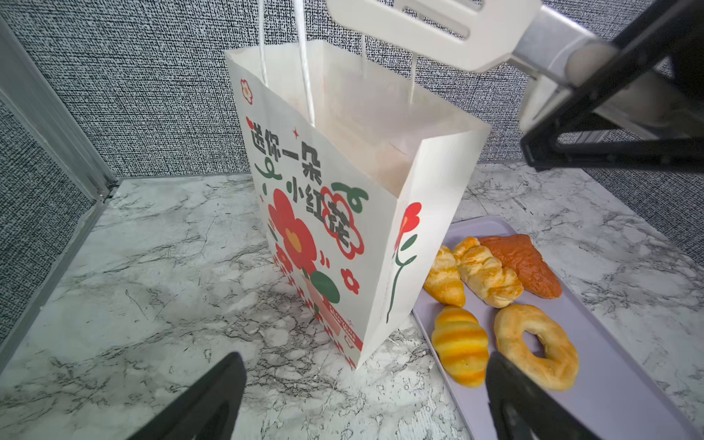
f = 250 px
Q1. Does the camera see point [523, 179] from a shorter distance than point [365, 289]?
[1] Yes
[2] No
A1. [2]

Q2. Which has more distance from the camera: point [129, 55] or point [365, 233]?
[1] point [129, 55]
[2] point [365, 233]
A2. [1]

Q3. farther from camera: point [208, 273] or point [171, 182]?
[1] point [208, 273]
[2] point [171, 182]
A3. [2]

